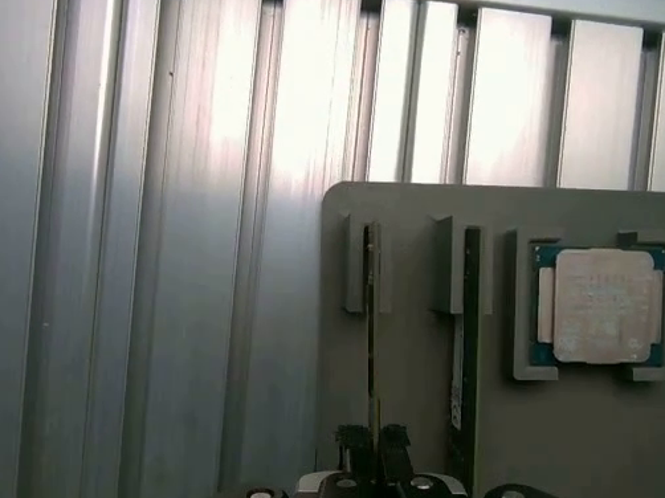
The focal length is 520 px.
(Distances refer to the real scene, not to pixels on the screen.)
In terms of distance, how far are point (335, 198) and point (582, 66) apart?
0.117 meters

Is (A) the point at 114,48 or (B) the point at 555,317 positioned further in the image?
(A) the point at 114,48

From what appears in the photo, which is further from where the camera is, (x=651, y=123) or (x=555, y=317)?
(x=651, y=123)

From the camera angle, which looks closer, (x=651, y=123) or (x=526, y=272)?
(x=526, y=272)

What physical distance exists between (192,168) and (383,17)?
99 mm

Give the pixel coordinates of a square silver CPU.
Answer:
(602, 303)

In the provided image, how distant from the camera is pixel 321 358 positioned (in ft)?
0.658

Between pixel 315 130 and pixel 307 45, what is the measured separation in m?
0.035

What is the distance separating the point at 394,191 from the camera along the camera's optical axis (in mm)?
204

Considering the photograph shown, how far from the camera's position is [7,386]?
0.664 ft

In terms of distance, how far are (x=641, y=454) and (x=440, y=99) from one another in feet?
0.539

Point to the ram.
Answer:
[372,314]

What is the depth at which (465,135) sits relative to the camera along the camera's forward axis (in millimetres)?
215

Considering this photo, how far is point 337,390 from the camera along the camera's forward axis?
19.9 centimetres

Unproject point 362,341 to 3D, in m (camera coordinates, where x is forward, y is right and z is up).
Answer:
(0.200, 0.011, -0.036)

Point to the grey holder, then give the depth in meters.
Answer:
(416, 394), 0.199 meters

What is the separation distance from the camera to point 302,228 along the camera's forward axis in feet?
0.685

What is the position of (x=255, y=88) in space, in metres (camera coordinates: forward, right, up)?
(0.214, -0.031, 0.065)

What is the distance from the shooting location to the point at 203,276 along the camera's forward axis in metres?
0.207

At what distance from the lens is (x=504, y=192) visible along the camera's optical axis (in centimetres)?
20.6
